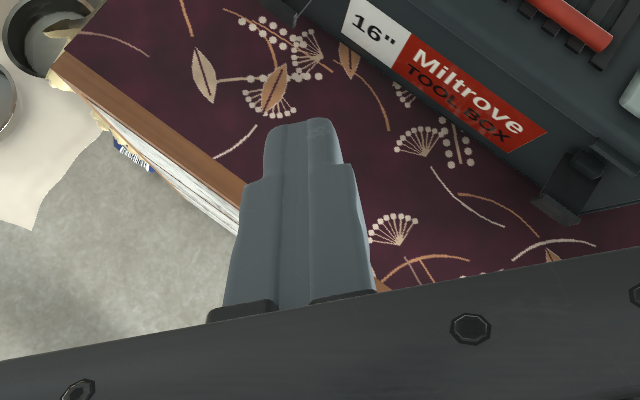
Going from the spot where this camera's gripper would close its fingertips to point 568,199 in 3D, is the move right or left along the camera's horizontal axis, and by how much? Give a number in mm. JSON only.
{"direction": "right", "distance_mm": 206}

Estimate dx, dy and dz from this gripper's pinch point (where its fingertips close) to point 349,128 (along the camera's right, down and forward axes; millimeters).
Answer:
(33, -55, 335)

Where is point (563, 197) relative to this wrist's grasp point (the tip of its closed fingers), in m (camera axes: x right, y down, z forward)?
(0.202, 0.013, 0.251)

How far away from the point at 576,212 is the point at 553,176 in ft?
0.112

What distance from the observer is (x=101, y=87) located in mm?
469

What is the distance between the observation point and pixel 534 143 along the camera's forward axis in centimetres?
43.8

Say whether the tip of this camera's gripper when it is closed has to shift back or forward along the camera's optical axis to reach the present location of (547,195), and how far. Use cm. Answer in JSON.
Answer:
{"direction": "forward", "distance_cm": 24.2}

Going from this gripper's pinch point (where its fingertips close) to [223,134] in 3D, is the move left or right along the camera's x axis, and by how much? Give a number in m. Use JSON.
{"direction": "left", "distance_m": 0.088}

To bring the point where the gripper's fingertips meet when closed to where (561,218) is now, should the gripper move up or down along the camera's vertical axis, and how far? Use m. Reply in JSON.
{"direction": "down", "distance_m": 0.030}

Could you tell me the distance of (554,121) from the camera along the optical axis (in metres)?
0.395

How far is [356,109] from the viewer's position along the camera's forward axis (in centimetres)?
49.1

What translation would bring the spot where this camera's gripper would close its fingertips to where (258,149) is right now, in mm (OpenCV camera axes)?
(-55, -33, 322)

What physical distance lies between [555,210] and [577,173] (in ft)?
0.129

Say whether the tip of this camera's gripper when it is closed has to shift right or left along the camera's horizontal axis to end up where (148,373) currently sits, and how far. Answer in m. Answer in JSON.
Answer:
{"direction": "left", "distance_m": 0.018}

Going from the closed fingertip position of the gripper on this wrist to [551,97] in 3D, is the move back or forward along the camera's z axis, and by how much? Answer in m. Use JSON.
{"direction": "forward", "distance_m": 0.211}

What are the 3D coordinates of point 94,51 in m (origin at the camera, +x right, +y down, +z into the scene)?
(-0.215, -0.142, 0.473)

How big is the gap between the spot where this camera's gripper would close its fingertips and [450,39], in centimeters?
28.2

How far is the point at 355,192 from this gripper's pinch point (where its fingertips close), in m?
0.045

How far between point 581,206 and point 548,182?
0.108ft

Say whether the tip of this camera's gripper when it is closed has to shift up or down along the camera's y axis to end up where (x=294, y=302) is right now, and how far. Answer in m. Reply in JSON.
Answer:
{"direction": "down", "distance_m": 0.033}
